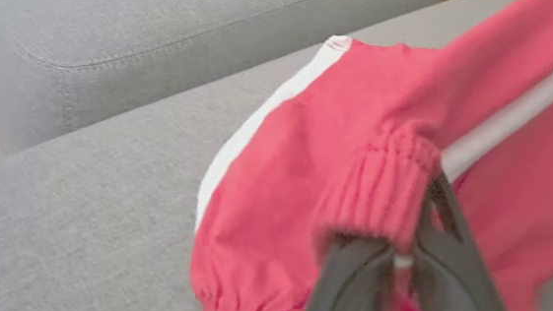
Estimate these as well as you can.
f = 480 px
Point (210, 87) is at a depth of 394 millimetres.
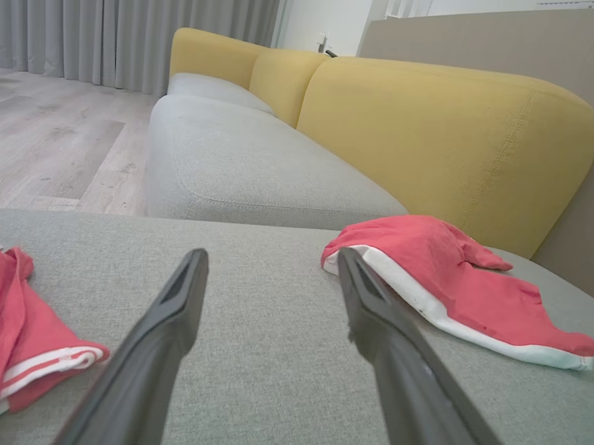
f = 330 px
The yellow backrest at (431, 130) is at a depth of 830 millimetres.
